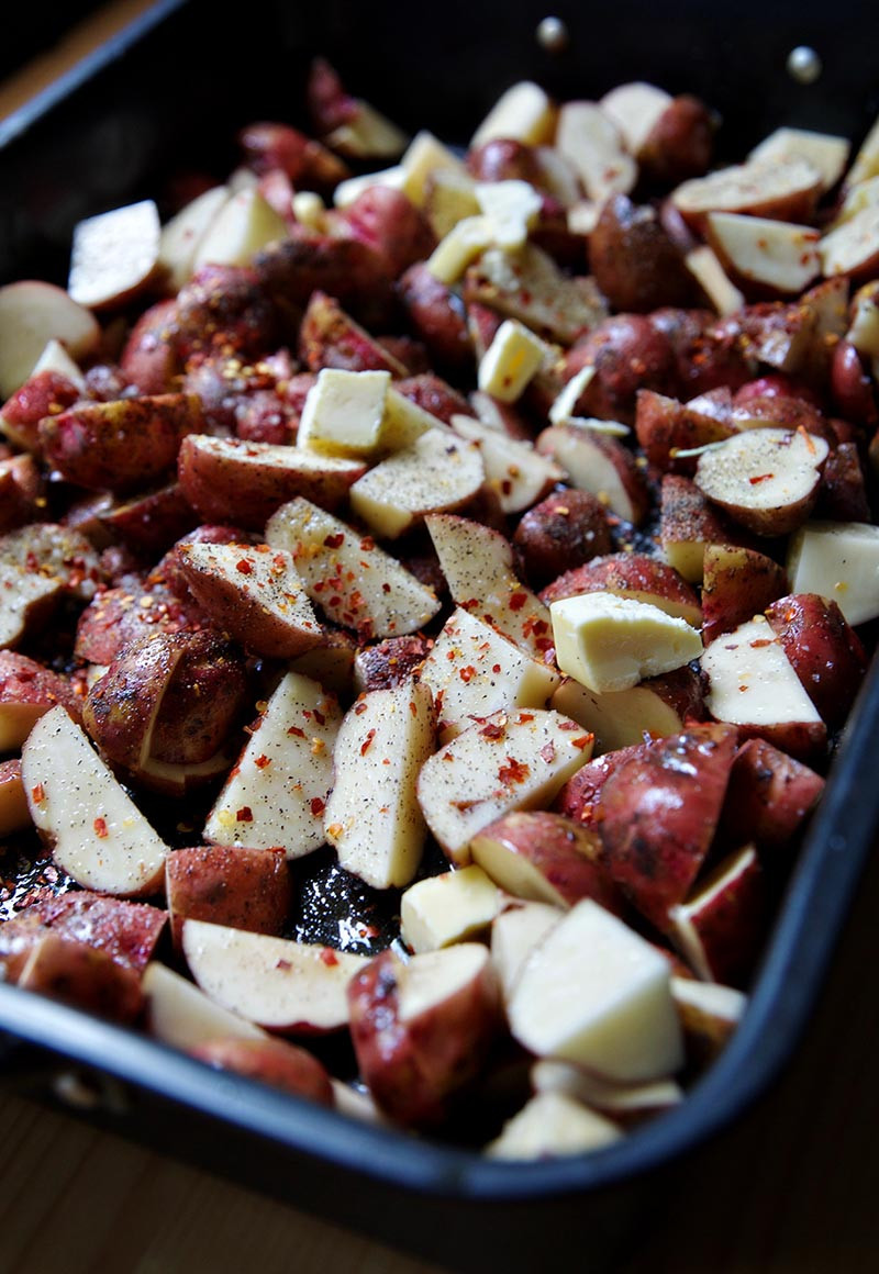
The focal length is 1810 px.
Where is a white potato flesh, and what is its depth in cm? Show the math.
Position in the image: (380, 783)
Edges: (369, 883), (396, 686)
Apparent size = √((396 − 369)² + (883 − 686)²) = 199 px
Real size ≈ 4.1 cm
Depth = focal length × real size ÷ apparent size = 1810 × 4.1 ÷ 199 = 37.3 cm
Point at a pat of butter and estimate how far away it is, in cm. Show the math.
Position in the image: (618, 639)
Edges: (553, 634), (701, 649)
Apparent size = √((701 − 553)² + (649 − 634)²) = 149 px
Real size ≈ 3.1 cm
Depth = focal length × real size ÷ apparent size = 1810 × 3.1 ÷ 149 = 37.7 cm
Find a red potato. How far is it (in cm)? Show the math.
Position in the image: (665, 817)
Edges: (634, 904), (698, 725)
Apparent size = √((698 − 634)² + (904 − 725)²) = 190 px
Real size ≈ 3.6 cm
Depth = focal length × real size ÷ apparent size = 1810 × 3.6 ÷ 190 = 34.3 cm
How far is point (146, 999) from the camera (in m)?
0.341
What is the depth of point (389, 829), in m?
0.373
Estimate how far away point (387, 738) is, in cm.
38.2
